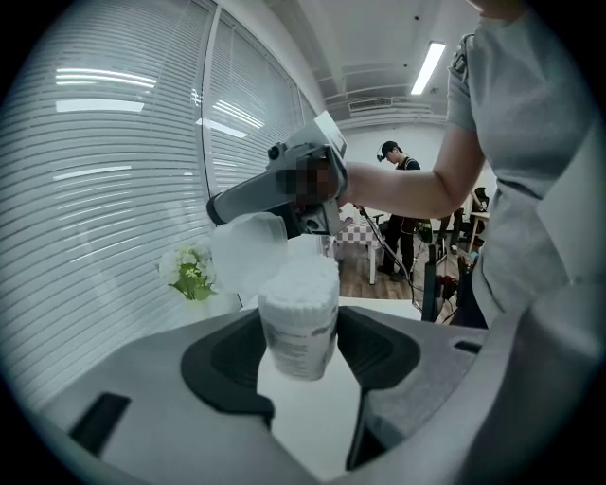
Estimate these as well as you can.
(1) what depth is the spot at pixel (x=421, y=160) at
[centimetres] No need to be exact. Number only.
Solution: 278
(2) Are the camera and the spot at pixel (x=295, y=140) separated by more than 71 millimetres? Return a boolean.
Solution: True
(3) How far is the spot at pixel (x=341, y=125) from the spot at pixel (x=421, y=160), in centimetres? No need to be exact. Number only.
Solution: 228
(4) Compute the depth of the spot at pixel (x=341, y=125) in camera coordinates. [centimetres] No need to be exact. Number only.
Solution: 298
